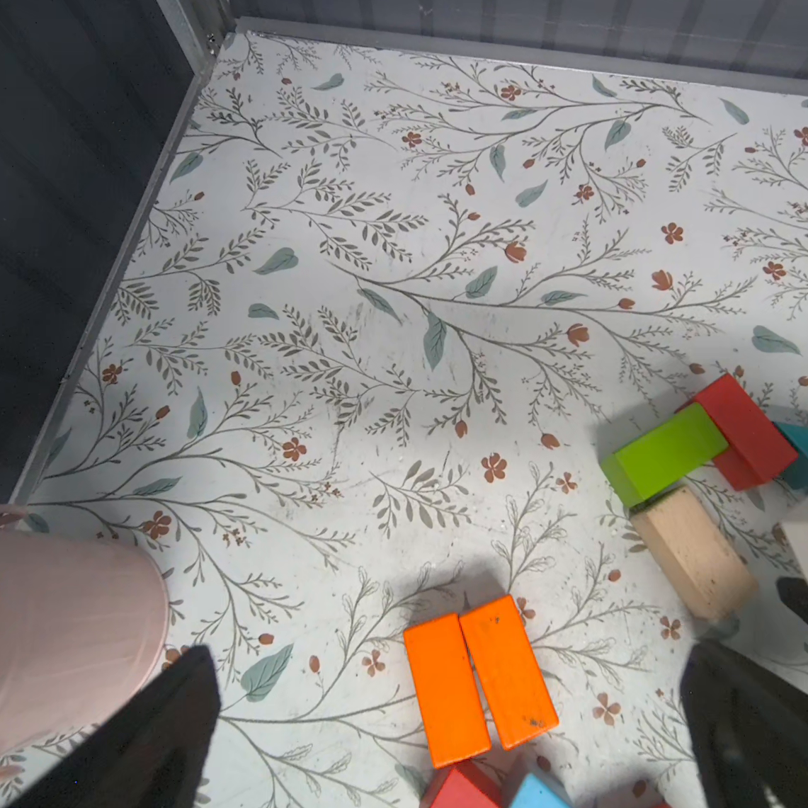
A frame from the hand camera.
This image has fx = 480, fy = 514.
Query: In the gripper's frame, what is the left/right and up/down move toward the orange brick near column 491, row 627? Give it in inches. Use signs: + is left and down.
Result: [-1, 5]
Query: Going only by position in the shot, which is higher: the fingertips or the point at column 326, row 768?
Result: the fingertips
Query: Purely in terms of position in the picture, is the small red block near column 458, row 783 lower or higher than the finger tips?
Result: lower
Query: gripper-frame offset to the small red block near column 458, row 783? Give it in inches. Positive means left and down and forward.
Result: [0, 6, 2]
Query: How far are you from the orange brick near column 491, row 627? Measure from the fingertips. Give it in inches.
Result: 6
